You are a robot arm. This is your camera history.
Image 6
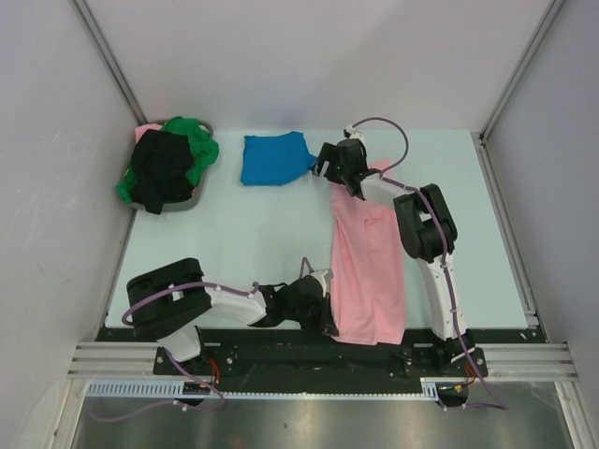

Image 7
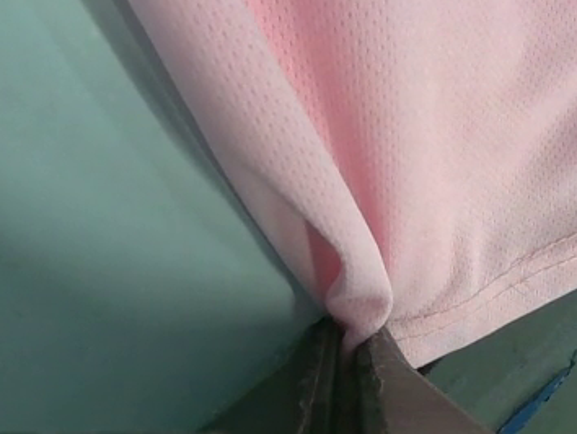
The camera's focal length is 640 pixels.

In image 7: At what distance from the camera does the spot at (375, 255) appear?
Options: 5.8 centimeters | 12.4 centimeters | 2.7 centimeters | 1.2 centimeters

12.4 centimeters

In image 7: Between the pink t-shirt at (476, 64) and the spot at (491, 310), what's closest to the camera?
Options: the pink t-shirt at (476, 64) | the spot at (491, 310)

the pink t-shirt at (476, 64)

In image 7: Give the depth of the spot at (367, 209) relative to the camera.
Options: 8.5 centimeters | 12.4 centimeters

12.4 centimeters

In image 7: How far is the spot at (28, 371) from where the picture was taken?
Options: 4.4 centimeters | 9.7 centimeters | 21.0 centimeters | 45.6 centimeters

9.7 centimeters

